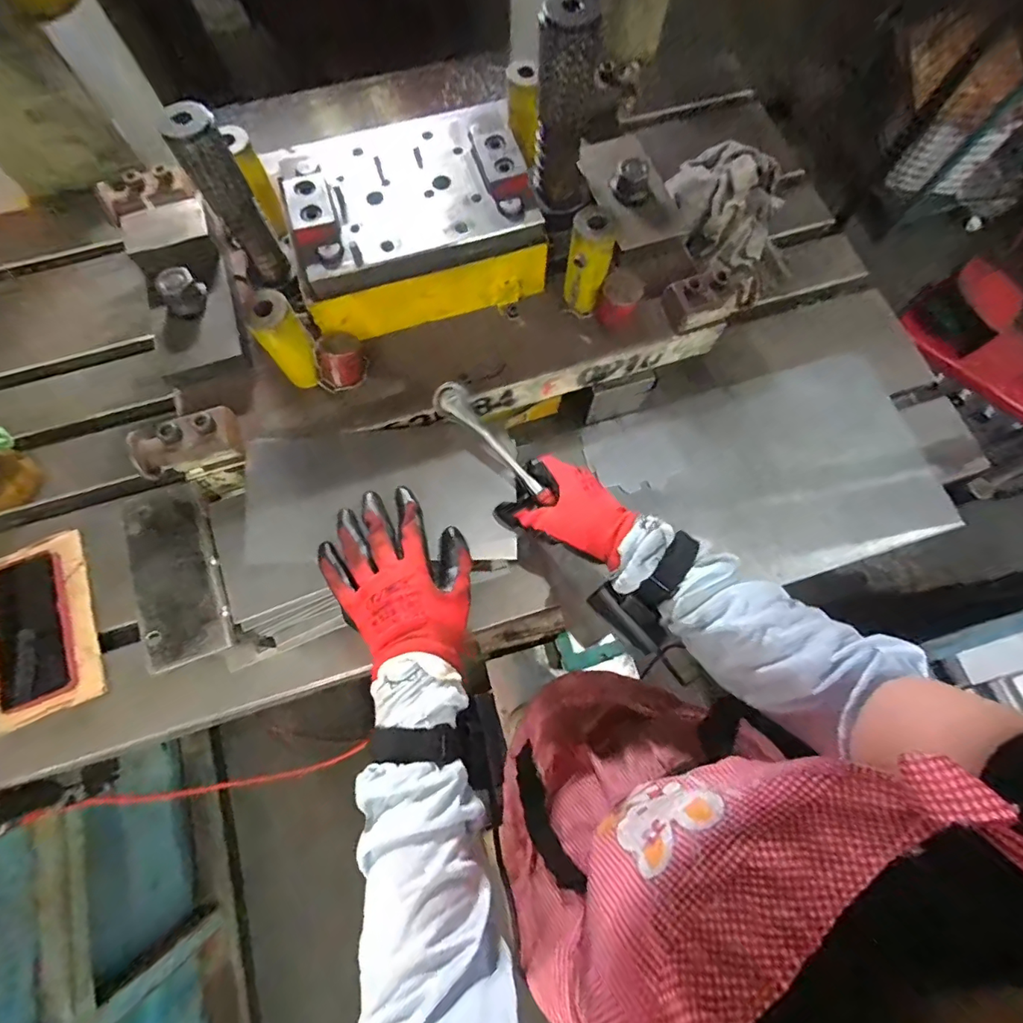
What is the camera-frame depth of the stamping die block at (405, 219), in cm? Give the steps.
Opposite edges: (291, 253), (534, 195)
Physical span parallel to the image plane: about 25.2 cm
Span in pixels = sqrt((534 - 291)^2 + (253 - 195)^2) = 250 px
Focal length: about 490 px
Distance from the camera = focal length * physical span / span in pixels = 490 * 25.2 / 250 = 49.4 cm
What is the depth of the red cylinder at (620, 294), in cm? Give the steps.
Opposite edges: (633, 272), (604, 326)
Physical span parallel to the image plane: about 6.1 cm
Span in pixels = sqrt((633 - 604)^2 + (326 - 272)^2) = 61 px
Distance from the camera = focal length * physical span / span in pixels = 490 * 6.1 / 61 = 49.0 cm
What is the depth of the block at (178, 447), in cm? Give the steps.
Opposite edges: (129, 455), (240, 430)
Physical span parallel to the image plane: about 10.6 cm
Span in pixels = sqrt((240 - 129)^2 + (455 - 430)^2) = 114 px
Distance from the camera = focal length * physical span / span in pixels = 490 * 10.6 / 114 = 45.6 cm
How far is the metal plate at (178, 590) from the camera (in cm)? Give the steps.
Opposite edges: (153, 491), (193, 661)
Physical span parallel to the image plane: about 15.9 cm
Span in pixels = sqrt((193 - 153)^2 + (661 - 491)^2) = 175 px
Distance from the camera = focal length * physical span / span in pixels = 490 * 15.9 / 175 = 44.5 cm
